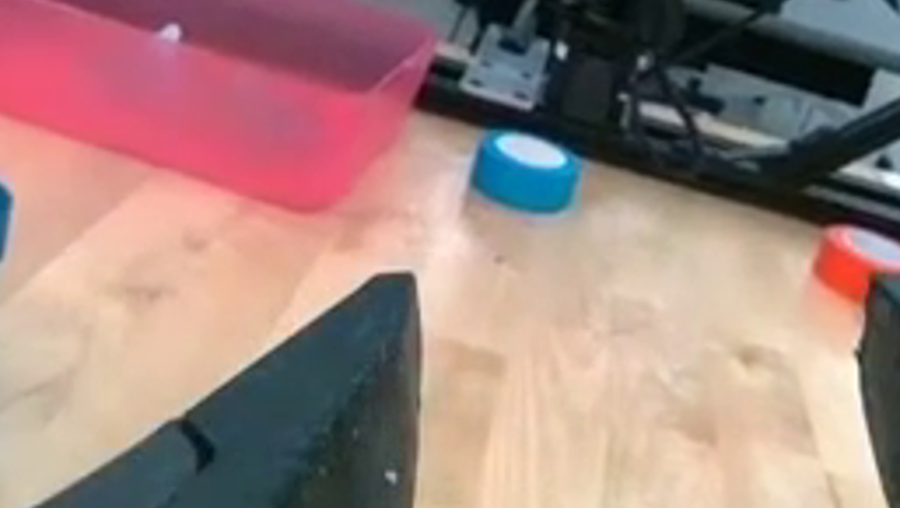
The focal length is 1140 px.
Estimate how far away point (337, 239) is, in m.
0.546
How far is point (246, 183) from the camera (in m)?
0.561
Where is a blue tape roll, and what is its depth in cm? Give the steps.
Location: (523, 166)
Edges: (474, 162), (577, 182)
Apparent span = sqrt((577 - 474)**2 + (182 - 162)**2) = 105 px
Real span ~ 6.0 cm
Distance = focal length * real span / apparent span = 1140 * 6.0 / 105 = 65.1 cm
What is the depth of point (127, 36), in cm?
54.8
